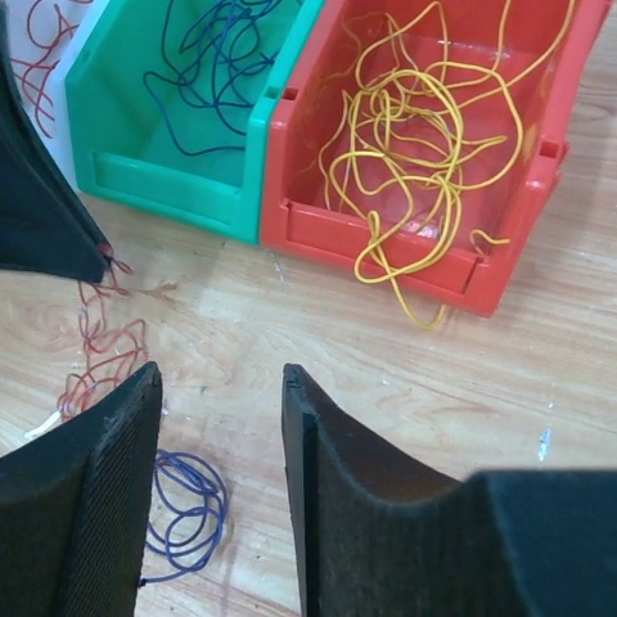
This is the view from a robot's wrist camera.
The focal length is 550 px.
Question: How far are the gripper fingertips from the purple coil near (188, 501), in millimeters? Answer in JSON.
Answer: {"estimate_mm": 163}

